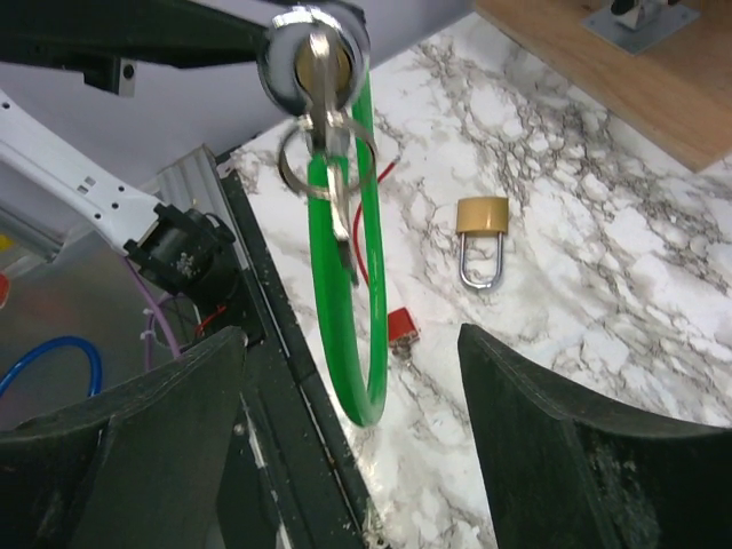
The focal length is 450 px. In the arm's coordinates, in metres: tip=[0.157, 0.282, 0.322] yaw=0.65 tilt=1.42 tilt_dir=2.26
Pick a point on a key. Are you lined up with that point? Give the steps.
Key: at (317, 57)
Where the gripper would land if it went straight down: (350, 336)
Gap right in the picture ≈ 0.020 m (measured in the arm's xy plane; from this camera angle, the point appears left of the landing spot)
Gap up in the picture ≈ 0.023 m
Picture right, in the arm's axes = (cos(yaw), sin(yaw)) = (cos(0.65), sin(0.65)) = (0.796, 0.605)
Picture up, in the arm's axes = (-sin(yaw), cos(yaw)) = (-0.605, 0.796)
Move = gap right · picture right + gap up · picture up = 0.020 · (0.796, 0.605) + 0.023 · (-0.605, 0.796) = (0.002, 0.030) m
Target = tip + move = (0.157, 0.282) + (0.002, 0.030) = (0.159, 0.312) m
Distance to move = √(0.002² + 0.030²) = 0.030 m
Lined up (within 0.02 m)? 0.030 ≥ 0.02, so no
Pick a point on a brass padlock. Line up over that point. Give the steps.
Brass padlock: at (482, 217)
Where the gripper would land if it went straight down: (350, 336)
Gap right in the picture ≈ 0.058 m
Gap up in the picture ≈ 0.255 m
Picture right, in the arm's axes = (cos(yaw), sin(yaw)) = (cos(0.65), sin(0.65)) = (0.796, 0.605)
Picture up, in the arm's axes = (-sin(yaw), cos(yaw)) = (-0.605, 0.796)
Move = gap right · picture right + gap up · picture up = 0.058 · (0.796, 0.605) + 0.255 · (-0.605, 0.796) = (-0.108, 0.238) m
Target = tip + move = (0.157, 0.282) + (-0.108, 0.238) = (0.049, 0.520) m
Distance to move = √((-0.108)² + 0.238²) = 0.261 m
Lined up before the move (within 0.02 m)? 0.261 ≥ 0.02, so no
